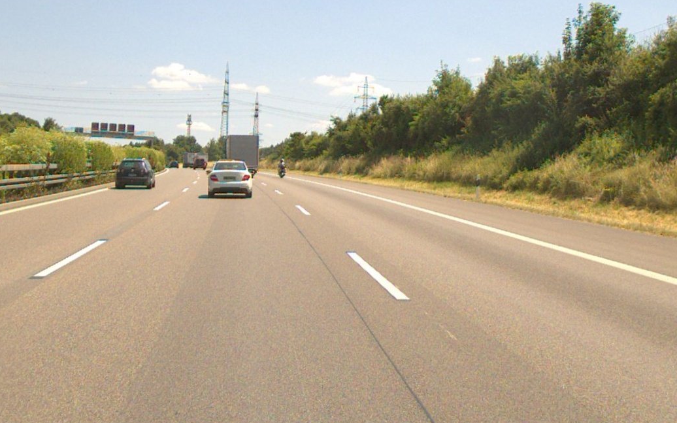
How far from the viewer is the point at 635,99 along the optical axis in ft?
153

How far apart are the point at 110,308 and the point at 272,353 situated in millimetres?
2864

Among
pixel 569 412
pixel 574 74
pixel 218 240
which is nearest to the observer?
pixel 569 412

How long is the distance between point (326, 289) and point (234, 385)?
5.37 metres

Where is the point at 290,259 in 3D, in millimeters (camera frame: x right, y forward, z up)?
(-739, 16258, -711)

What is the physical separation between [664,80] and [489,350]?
3608 centimetres

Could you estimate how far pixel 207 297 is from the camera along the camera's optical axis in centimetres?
1173

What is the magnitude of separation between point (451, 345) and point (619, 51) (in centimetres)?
4255

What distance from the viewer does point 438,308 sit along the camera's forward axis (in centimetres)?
1121

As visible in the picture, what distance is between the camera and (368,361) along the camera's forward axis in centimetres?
814

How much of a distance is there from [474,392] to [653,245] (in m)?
13.9

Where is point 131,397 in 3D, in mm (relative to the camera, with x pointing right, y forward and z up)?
(-1324, 6759, -1133)

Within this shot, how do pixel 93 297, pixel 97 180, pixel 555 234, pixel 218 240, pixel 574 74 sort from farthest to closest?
pixel 97 180 → pixel 574 74 → pixel 555 234 → pixel 218 240 → pixel 93 297

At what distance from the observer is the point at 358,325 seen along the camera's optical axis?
32.8ft

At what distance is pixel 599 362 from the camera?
8.25 m

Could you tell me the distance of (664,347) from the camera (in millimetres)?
9052

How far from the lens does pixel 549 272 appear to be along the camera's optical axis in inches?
596

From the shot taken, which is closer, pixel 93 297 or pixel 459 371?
pixel 459 371

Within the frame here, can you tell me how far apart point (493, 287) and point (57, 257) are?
6.89m

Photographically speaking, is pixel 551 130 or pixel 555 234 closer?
pixel 555 234

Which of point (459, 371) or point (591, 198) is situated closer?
point (459, 371)

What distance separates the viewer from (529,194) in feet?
143

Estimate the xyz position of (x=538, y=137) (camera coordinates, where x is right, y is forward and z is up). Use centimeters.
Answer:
(1027, 5465, 364)
